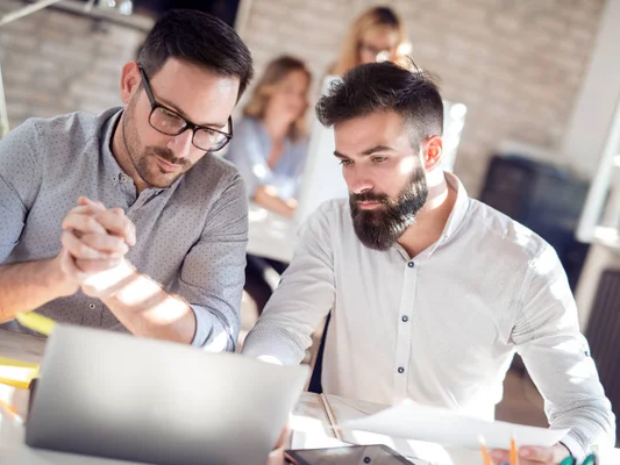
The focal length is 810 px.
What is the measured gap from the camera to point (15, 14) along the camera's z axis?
250 cm

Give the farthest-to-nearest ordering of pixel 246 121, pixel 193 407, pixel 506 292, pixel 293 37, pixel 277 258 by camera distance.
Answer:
pixel 293 37, pixel 246 121, pixel 277 258, pixel 506 292, pixel 193 407

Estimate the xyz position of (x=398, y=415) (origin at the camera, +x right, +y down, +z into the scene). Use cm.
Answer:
(12, 24, 105)

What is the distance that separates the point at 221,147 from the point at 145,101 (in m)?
0.16

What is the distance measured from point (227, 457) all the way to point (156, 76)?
753mm

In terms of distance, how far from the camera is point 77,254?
1.16 metres

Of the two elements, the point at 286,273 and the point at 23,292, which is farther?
the point at 286,273

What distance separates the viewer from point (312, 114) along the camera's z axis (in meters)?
4.95

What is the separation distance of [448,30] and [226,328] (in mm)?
4085

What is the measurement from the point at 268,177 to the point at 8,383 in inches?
98.3

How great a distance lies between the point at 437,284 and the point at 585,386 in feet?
1.16

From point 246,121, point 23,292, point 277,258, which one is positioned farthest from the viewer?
point 246,121

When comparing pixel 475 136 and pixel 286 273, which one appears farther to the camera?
pixel 475 136

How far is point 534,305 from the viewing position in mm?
1647

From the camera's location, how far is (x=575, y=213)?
4.82 metres

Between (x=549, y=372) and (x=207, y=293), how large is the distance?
70 cm

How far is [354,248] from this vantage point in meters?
1.73

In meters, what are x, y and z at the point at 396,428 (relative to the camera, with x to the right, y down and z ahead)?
(0.12, 0.27, 1.11)

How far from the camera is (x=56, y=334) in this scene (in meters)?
0.91

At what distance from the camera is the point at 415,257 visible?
5.58 feet

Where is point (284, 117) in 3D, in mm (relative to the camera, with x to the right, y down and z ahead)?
(-120, -536, 3776)

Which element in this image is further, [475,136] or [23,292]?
[475,136]

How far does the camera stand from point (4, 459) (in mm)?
981
